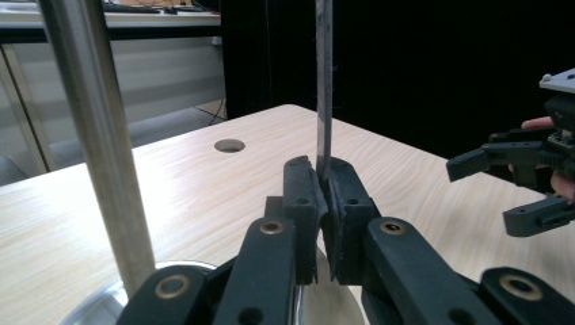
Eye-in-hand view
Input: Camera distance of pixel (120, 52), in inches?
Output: 49.4 in
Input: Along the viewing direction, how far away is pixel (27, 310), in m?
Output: 0.222 m
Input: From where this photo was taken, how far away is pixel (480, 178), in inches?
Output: 18.3 in
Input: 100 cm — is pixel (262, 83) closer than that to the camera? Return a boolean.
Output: False
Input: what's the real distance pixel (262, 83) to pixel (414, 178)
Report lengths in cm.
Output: 117.0 cm
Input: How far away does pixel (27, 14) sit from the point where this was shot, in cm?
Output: 85.2 cm
